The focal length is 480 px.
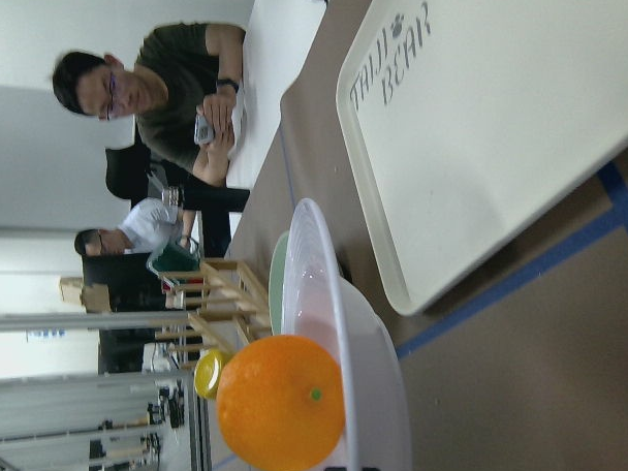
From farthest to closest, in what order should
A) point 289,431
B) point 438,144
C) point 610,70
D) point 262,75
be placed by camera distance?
point 262,75
point 438,144
point 610,70
point 289,431

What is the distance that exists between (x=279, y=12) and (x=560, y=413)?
1035mm

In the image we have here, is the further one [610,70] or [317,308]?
[317,308]

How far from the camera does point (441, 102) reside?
35.5cm

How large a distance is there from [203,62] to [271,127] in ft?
1.818

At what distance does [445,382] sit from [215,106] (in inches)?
42.19

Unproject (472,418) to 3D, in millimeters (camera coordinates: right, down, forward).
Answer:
(106, 123, 320)

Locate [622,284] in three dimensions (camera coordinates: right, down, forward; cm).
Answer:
(14.7, 2.3, 22.7)

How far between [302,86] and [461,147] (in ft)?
1.141

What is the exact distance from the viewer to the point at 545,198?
10.00 inches

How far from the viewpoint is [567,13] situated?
0.836 ft

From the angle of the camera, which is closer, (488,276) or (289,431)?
(289,431)

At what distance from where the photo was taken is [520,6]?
0.286 meters

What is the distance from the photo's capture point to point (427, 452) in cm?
36.7

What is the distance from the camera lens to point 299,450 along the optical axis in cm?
20.2

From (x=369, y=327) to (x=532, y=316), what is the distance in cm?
12.9

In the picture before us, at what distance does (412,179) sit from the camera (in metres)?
0.387

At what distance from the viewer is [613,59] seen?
23.0cm

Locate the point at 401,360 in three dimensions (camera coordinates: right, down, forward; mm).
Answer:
(74, 106, 403)

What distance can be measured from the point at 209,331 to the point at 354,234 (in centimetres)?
45.2

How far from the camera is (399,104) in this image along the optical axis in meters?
0.408

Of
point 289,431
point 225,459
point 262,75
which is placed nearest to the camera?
point 289,431

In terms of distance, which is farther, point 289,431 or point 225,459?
point 225,459
